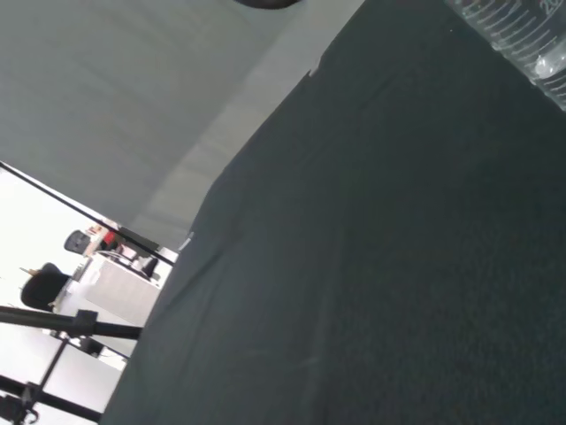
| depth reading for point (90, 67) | 1.98 m |
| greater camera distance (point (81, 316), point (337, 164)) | Point (81, 316) |
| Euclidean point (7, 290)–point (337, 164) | 6.51 m |
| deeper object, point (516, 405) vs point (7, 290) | Point (7, 290) |
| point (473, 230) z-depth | 0.24 m |
